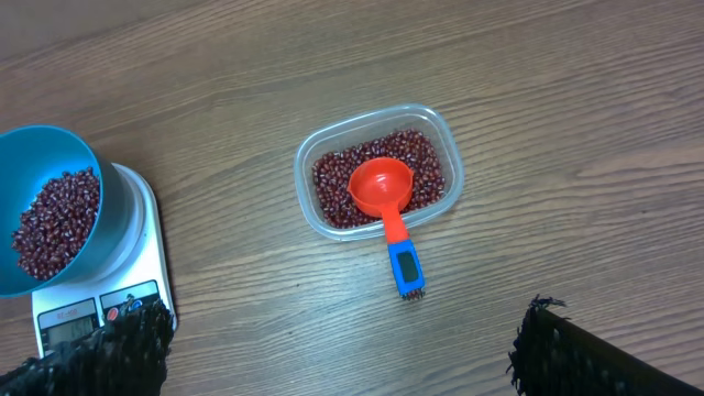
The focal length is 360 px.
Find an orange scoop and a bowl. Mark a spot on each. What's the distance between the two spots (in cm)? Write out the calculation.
Orange scoop: pixel (380, 187), depth ≈ 38.1 cm
Bowl: pixel (45, 152), depth ≈ 39.0 cm
Difference across the image ≈ 37.0 cm
Depth difference = 39.0 − 38.1 = 0.9 cm
Distance = √(difference across the image² + depth difference²) = √(37.0² + 0.9²) = 37.0 cm
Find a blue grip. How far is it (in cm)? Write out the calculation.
Pixel: (407, 268)
Edges: (400, 242), (412, 290)
Size in the image = √((412 − 400)² + (290 − 242)²) = 49 px
Physical size ≈ 4.1 cm
Distance from the camera = focal length × physical size / size in the image = 360 × 4.1 / 49 = 30.1 cm
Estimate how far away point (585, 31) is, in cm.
44.0
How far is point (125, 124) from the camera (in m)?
0.473
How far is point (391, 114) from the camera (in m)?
0.365
